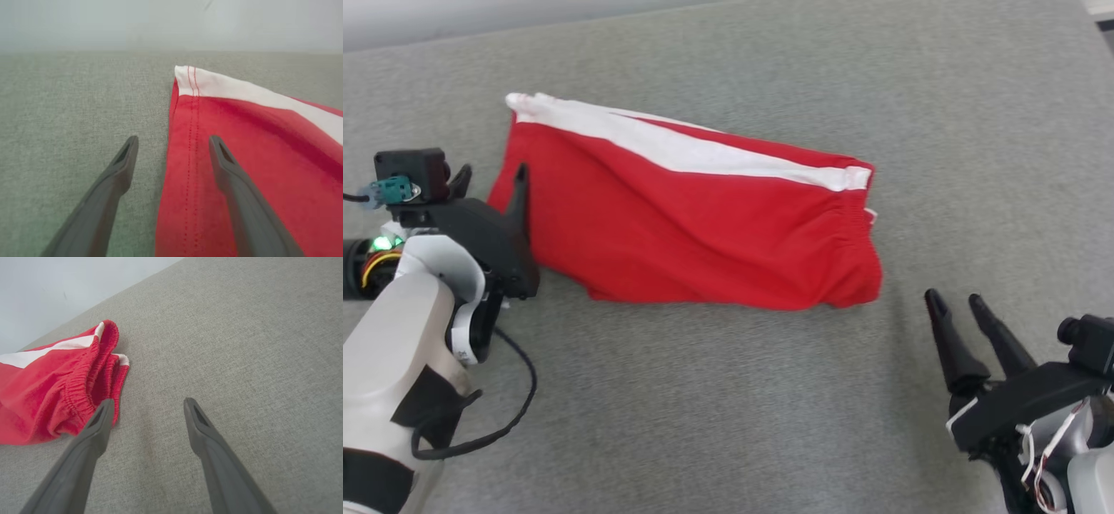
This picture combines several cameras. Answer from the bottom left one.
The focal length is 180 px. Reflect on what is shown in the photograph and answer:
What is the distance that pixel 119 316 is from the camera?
0.268m

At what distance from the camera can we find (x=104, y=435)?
0.282 feet

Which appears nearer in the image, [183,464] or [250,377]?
[183,464]

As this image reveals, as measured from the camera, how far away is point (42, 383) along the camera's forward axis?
168 millimetres

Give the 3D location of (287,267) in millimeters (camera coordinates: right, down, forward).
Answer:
(138, -140, 223)

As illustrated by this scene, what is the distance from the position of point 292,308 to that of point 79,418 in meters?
0.233

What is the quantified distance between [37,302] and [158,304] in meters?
0.409

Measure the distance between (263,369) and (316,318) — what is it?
2.93 inches

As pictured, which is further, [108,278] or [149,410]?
[108,278]

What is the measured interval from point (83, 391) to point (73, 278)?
0.429m

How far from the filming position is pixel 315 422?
123 millimetres

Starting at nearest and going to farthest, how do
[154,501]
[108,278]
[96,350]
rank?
1. [154,501]
2. [96,350]
3. [108,278]

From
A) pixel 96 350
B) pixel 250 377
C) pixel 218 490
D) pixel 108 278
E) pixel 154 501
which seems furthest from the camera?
pixel 108 278

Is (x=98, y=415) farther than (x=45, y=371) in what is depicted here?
No

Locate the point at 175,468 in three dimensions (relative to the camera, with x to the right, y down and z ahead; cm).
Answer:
(0.3, 6.3, 12.9)

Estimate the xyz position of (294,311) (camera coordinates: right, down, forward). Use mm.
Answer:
(118, -71, 180)

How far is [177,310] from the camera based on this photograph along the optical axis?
0.751ft

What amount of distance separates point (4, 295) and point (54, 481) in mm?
589

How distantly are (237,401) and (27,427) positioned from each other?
20.7 centimetres

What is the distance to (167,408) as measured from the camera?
0.505 ft

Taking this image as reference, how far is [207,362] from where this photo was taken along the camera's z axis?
17.0 cm

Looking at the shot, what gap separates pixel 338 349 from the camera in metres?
0.147

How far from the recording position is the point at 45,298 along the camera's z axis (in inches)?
17.54
